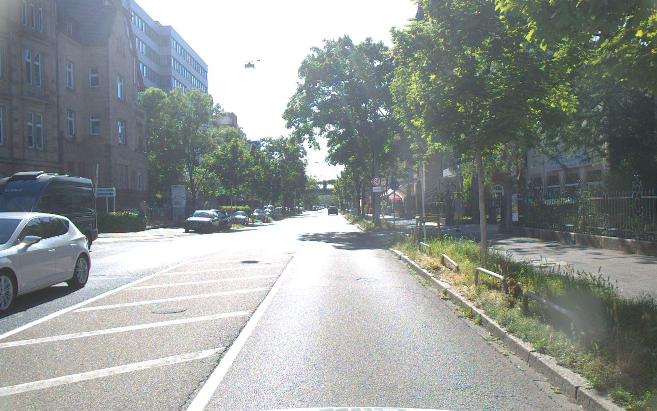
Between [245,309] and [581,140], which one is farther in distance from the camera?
[581,140]

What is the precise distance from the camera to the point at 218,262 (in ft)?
46.3

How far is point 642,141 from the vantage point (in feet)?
73.4

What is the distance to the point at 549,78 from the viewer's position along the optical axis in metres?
8.72

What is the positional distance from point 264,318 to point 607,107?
17439 millimetres

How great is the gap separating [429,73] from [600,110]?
11.4m

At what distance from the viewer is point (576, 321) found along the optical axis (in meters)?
5.57

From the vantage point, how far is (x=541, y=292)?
754 cm

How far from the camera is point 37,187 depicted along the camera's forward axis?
17613 mm

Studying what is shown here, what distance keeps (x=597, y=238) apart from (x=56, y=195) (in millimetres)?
16975

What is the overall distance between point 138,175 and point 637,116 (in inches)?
1627

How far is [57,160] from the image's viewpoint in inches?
1490

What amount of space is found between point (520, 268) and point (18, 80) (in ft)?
116

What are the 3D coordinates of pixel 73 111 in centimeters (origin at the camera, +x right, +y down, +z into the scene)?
(-1961, -648, 4158)

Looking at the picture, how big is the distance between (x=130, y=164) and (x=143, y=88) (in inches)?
465

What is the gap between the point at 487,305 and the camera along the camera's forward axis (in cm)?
738

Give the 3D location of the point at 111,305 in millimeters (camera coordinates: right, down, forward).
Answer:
(-3312, 1460, 8211)

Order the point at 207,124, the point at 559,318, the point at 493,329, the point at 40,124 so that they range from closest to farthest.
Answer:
the point at 559,318 < the point at 493,329 < the point at 40,124 < the point at 207,124

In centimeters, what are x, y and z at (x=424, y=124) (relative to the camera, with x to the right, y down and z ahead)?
(180, -147, 1091)

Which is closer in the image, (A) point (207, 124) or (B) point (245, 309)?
(B) point (245, 309)

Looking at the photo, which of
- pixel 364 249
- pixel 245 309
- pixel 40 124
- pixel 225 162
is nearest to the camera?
pixel 245 309

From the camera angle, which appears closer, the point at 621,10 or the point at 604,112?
the point at 621,10

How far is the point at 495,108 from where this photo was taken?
9.46 m
